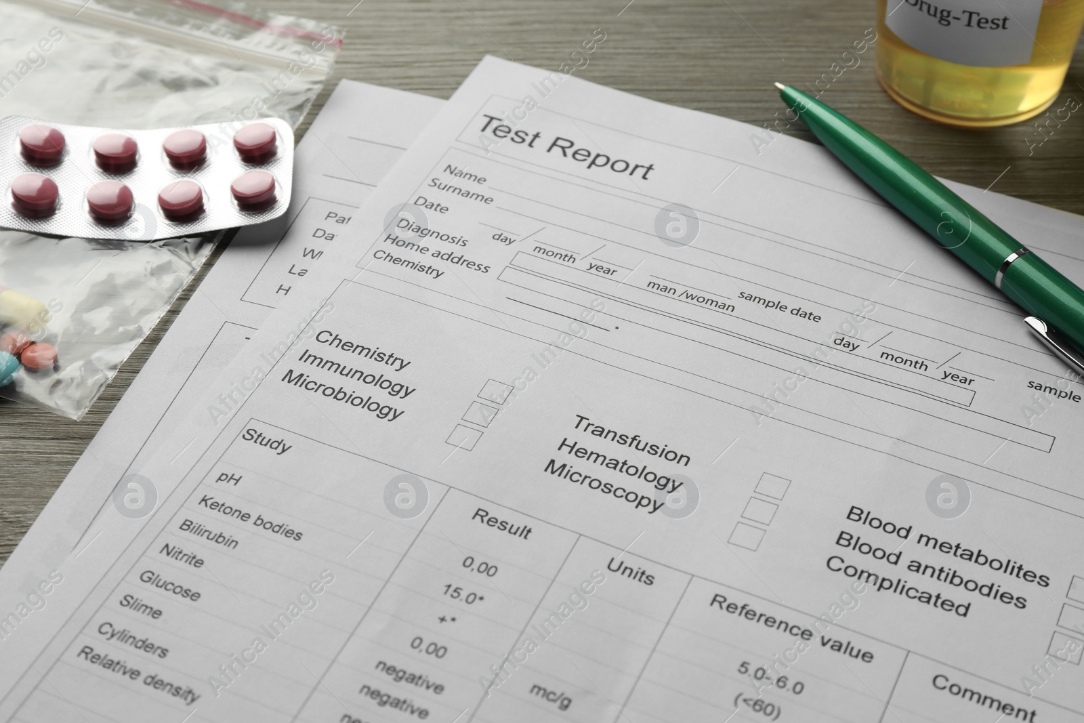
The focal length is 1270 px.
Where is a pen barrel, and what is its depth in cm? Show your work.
Location: (908, 188)
Opposite edges: (783, 90), (1004, 259)
Apparent span = √((1004 − 783)² + (259 − 90)²) = 278 px
Physical span ≈ 6.2 cm
Distance from the camera = focal length × physical span ÷ apparent span = 1270 × 6.2 ÷ 278 = 28.3 cm
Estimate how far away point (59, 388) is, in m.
0.265
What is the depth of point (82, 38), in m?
0.327
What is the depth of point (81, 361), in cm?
26.8
